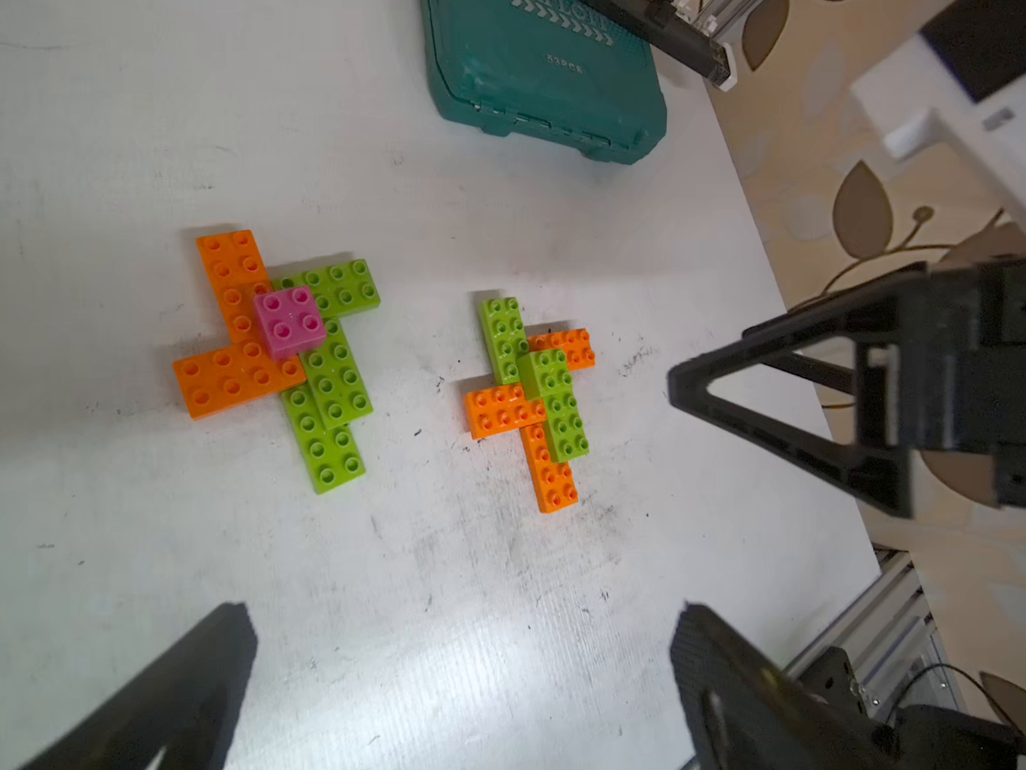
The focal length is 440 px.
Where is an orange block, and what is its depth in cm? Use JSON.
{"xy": [498, 409], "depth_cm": 31.9}
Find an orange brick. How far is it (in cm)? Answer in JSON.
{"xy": [551, 476], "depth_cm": 33.3}
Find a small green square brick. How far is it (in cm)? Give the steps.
Location: (329, 450)
Endpoints: (303, 384), (341, 484)
Apparent size = sqrt((341 - 303)**2 + (484 - 384)**2) = 107 px
Actual size ~ 6.2 cm
Depth = focal length * actual size / apparent size = 440 * 6.2 / 107 = 25.5 cm
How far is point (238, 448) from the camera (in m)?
0.258
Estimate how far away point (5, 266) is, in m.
0.230
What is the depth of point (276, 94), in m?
0.318
